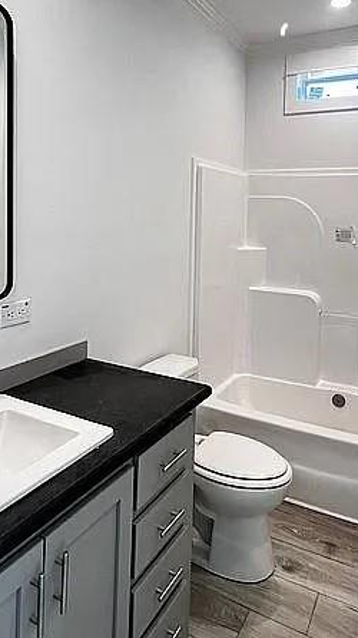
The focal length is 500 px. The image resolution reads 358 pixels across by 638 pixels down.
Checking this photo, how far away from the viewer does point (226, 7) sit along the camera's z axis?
2.59 metres

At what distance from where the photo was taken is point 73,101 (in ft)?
5.79

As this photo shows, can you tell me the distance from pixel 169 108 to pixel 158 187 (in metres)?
0.42

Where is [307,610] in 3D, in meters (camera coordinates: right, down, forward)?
(0.50, 1.09, 2.15)

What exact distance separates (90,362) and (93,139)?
0.86 meters

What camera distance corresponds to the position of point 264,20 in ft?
9.06

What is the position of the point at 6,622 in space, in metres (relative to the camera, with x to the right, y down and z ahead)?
(-0.32, 0.56, 1.09)

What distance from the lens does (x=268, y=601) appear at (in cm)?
219

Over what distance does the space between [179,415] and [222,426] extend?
54.0 inches

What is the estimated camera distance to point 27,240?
1.69m

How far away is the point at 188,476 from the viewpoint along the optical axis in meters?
1.76

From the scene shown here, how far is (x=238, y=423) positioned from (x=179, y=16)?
2208mm

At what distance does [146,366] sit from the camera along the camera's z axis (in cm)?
242

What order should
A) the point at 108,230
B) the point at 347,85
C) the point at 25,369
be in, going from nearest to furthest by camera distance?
the point at 25,369, the point at 108,230, the point at 347,85

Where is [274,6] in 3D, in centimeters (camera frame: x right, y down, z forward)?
(54, -177, 256)

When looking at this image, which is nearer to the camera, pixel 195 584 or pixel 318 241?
pixel 195 584

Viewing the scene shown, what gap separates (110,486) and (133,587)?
14.4 inches

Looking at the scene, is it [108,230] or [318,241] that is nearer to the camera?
[108,230]

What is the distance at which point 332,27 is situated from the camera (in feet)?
9.36

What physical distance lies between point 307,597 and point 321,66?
2850mm

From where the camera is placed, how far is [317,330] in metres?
3.29

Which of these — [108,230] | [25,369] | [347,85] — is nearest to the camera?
[25,369]

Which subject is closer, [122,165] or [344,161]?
[122,165]
